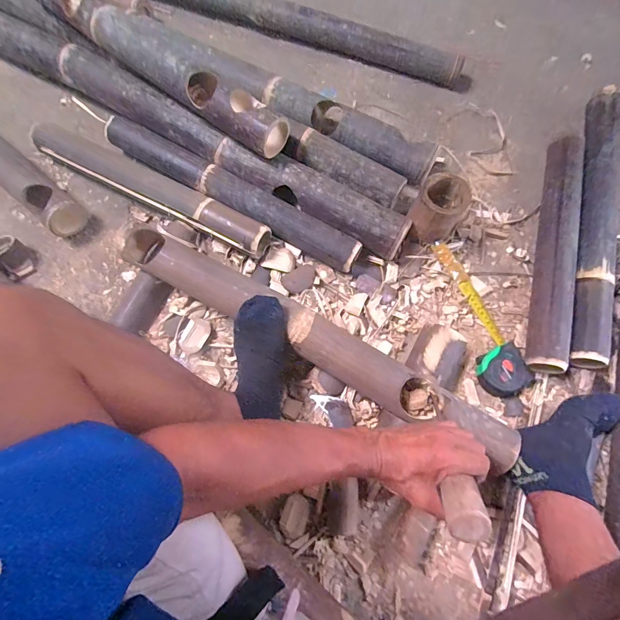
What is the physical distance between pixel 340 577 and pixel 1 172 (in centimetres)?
104.3

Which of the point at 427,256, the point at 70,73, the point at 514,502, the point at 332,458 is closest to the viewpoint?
the point at 332,458

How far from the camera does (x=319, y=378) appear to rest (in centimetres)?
61.8

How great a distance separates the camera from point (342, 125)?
0.693 metres

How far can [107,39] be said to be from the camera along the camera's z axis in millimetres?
670

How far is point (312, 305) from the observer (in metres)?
0.673

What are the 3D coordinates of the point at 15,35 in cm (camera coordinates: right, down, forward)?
(-64.0, -59.6, 76.0)

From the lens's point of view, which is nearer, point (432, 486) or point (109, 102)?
point (432, 486)

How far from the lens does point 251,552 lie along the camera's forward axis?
1.651ft

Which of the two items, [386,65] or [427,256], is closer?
[427,256]

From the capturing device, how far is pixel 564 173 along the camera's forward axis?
0.666 meters

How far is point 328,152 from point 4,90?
0.791 metres

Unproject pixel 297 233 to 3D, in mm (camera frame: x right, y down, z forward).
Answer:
(-23, -144, 660)

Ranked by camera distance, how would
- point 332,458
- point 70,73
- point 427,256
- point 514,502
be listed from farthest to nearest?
1. point 70,73
2. point 427,256
3. point 514,502
4. point 332,458

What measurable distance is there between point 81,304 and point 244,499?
0.565 m

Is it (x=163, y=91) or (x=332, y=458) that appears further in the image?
(x=163, y=91)

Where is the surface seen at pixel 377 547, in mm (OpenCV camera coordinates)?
(106, 376, 553)

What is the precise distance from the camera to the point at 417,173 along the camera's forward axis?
0.677 meters

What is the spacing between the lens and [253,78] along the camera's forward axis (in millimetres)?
745

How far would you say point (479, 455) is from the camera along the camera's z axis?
399mm

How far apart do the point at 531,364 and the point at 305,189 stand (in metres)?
0.499

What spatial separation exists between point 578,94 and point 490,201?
1.231 ft

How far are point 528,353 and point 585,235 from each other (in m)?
0.259
